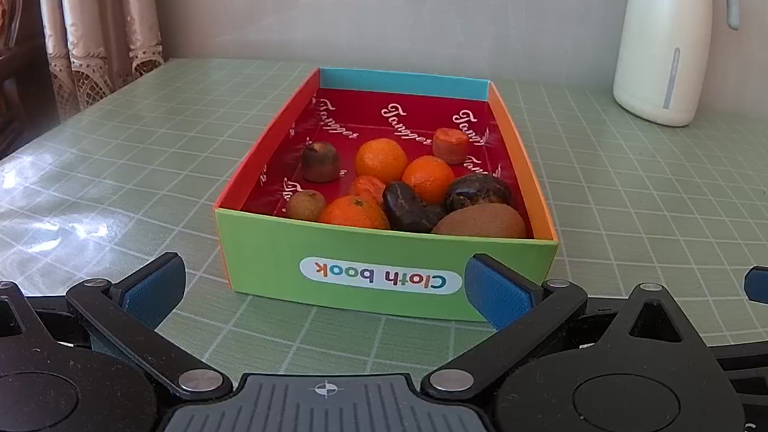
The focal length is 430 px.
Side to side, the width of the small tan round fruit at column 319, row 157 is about 3 centimetres.
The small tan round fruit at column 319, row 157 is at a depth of 32 centimetres.
